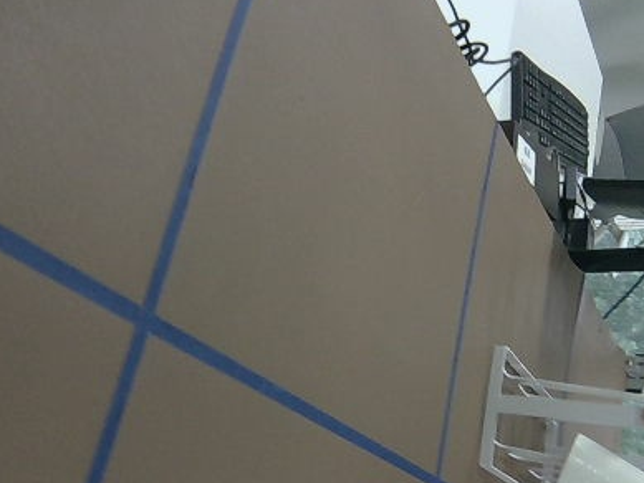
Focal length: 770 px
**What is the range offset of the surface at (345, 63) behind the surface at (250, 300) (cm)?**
10.4 cm

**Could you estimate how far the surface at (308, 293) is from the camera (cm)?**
52.1 cm

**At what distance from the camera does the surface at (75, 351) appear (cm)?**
36.0 cm

